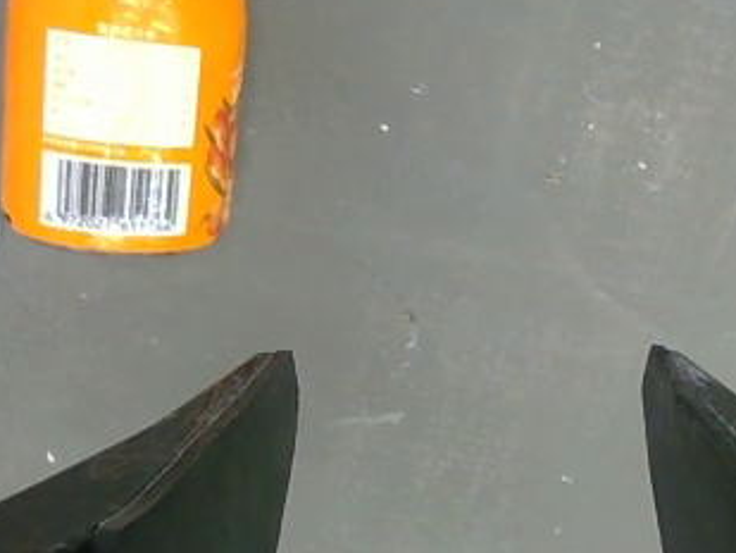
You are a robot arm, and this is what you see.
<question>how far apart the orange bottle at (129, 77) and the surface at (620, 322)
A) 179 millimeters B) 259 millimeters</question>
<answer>A)</answer>
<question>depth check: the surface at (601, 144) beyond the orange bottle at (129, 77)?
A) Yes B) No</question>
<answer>A)</answer>
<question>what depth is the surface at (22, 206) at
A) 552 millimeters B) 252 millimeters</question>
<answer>B)</answer>
